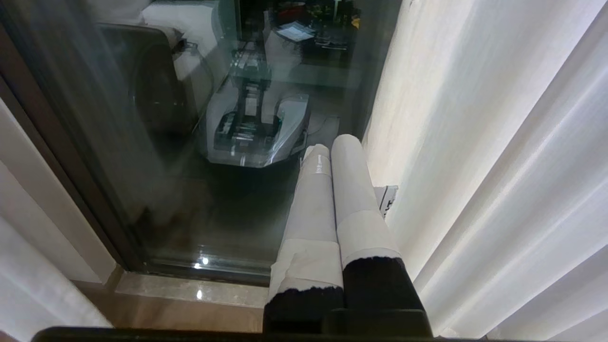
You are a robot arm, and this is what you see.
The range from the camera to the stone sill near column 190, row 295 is 113 cm.
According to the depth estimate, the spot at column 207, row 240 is 104 cm from the camera.
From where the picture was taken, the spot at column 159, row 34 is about 55 cm away.
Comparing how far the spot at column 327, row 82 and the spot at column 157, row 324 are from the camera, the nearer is the spot at column 327, row 82.
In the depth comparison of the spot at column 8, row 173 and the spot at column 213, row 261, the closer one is the spot at column 8, row 173.
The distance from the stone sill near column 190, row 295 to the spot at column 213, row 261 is 15 cm.
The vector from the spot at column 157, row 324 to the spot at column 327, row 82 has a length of 101 cm.
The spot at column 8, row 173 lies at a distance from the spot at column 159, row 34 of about 52 cm.
